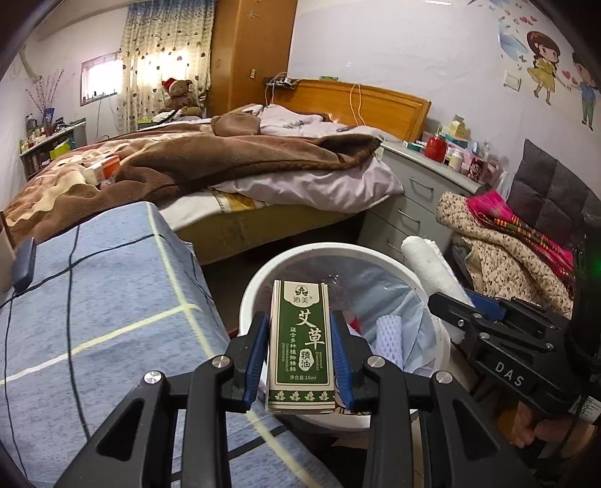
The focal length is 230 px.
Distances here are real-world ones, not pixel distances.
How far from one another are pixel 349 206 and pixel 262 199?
302mm

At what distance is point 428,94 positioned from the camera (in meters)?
0.852

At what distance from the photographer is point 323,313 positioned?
11.6 cm

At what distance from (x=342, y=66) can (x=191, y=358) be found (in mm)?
1805

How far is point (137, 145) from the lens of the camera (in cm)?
73.8

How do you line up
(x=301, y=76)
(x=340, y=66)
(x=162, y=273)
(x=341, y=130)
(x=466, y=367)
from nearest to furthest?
(x=162, y=273), (x=466, y=367), (x=341, y=130), (x=340, y=66), (x=301, y=76)

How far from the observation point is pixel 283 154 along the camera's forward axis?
26.44 inches

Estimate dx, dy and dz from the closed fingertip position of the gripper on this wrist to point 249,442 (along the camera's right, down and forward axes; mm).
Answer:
(-37, 107, 4)

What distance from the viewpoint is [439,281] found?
0.524 feet

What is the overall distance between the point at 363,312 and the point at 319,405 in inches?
10.70

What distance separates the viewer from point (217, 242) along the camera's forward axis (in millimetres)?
641

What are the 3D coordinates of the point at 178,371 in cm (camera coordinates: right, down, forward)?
(-10.6, 10.0, 16.8)

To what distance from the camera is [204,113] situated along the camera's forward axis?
6.780 ft

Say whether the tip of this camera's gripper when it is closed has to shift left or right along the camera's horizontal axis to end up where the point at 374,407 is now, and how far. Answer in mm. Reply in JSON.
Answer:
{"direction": "right", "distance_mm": 25}

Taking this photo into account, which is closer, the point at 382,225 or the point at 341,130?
the point at 382,225

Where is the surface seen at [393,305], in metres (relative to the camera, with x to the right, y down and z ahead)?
(0.138, 0.067, 0.310)

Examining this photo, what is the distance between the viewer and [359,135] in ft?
2.591

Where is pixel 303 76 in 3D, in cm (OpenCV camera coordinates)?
(5.1, -154.5, 151.3)

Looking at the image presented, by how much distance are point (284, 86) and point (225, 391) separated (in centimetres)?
202.5

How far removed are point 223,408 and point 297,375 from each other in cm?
4.0

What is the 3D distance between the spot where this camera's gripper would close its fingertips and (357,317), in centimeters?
24.0

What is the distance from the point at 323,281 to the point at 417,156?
663 mm

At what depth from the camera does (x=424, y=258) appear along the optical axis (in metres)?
0.172

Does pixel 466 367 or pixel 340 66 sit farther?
pixel 340 66

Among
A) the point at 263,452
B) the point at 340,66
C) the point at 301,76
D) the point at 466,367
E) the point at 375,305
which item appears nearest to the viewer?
the point at 263,452

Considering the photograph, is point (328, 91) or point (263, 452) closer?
point (263, 452)

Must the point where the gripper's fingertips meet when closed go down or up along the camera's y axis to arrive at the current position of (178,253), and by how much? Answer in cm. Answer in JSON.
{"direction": "up", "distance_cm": 4.6}
